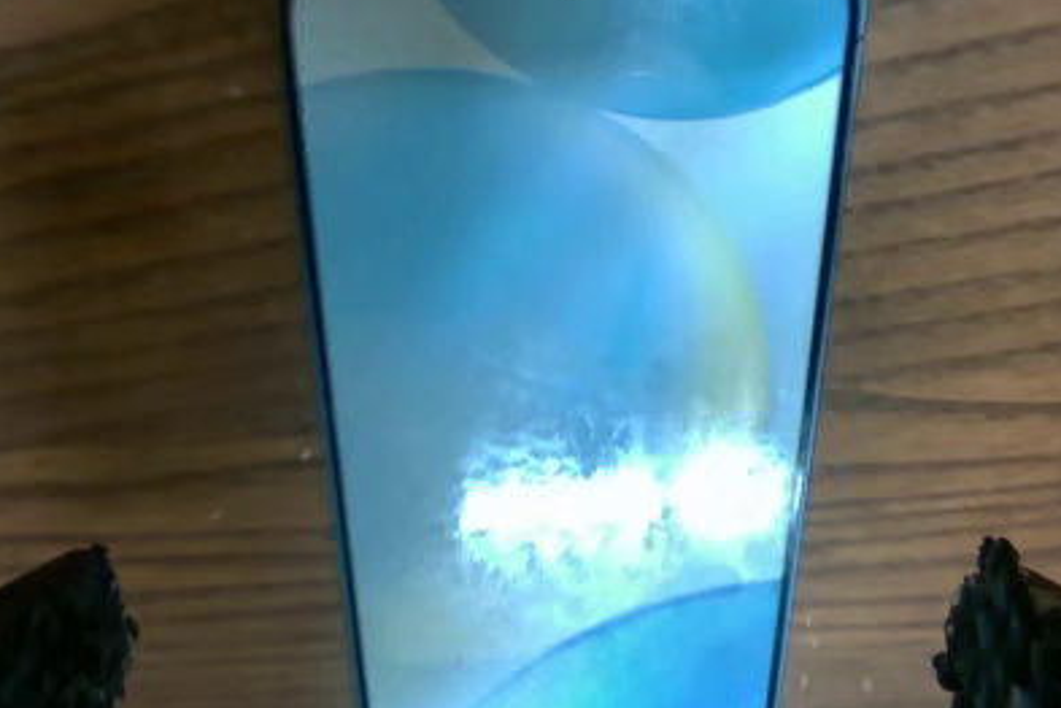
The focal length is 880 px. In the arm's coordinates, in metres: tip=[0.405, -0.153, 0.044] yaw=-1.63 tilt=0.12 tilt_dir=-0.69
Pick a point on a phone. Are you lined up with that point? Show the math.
Phone: at (573, 93)
Where the gripper would land: (531, 421)
Error right in the picture ≈ 0.005 m
Error up in the picture ≈ 0.049 m
Picture right, in the arm's axes = (cos(yaw), sin(yaw)) = (cos(-1.63), sin(-1.63)) = (-0.059, -0.998)
Picture up, in the arm's axes = (-sin(yaw), cos(yaw)) = (0.998, -0.059)
Move = error right × picture right + error up × picture up = 0.005 × (-0.059, -0.998) + 0.049 × (0.998, -0.059) = (0.049, -0.008) m
Target = tip + move = (0.405, -0.153) + (0.049, -0.008) = (0.454, -0.161) m
Distance to move = √(0.049² + (-0.008)²) = 0.050 m
Lined up (within 0.02 m)? 0.050 ≥ 0.02, so no
